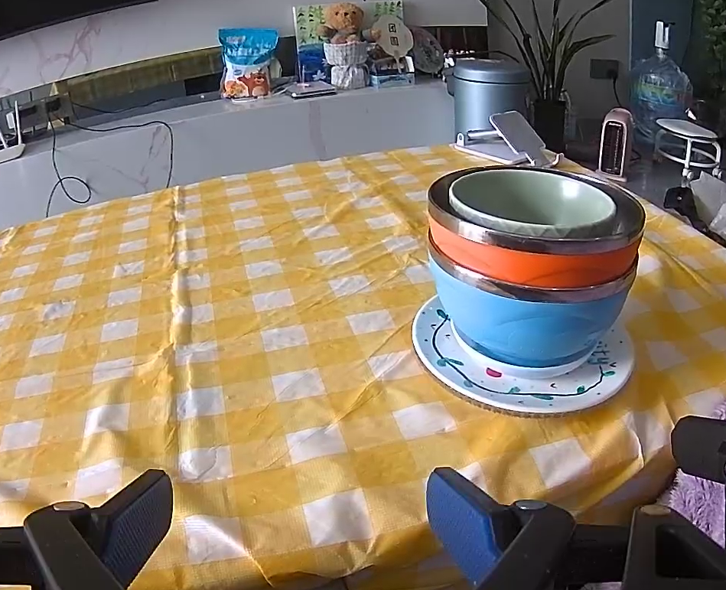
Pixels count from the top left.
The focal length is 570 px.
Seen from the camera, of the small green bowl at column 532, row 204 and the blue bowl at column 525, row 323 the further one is the small green bowl.
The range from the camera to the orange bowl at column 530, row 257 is 27.0 centimeters.
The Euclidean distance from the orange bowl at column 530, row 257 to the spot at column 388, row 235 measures 28.0 centimeters.
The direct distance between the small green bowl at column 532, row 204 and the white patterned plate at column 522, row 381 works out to 11.0 centimeters.
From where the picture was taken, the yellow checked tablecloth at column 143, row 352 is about 39.0 centimeters away.
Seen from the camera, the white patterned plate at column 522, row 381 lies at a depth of 32.7 centimeters.
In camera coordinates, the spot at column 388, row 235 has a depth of 54.1 centimeters.
